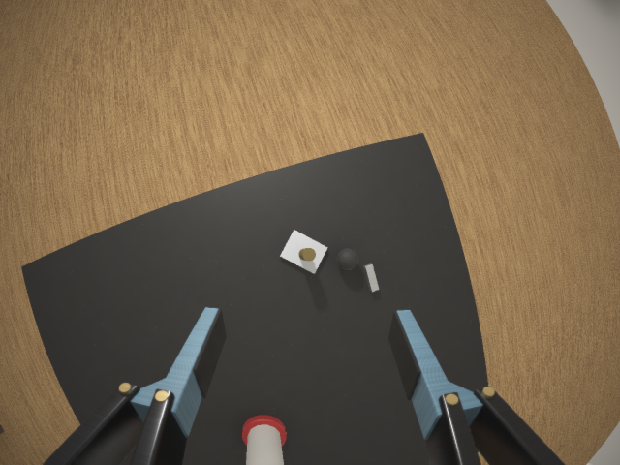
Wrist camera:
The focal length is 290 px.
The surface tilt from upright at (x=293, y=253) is 90°.
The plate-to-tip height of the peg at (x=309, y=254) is 55mm.
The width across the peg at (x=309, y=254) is 22mm.
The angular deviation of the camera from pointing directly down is 10°.
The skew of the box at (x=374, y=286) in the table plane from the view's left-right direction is 74°.
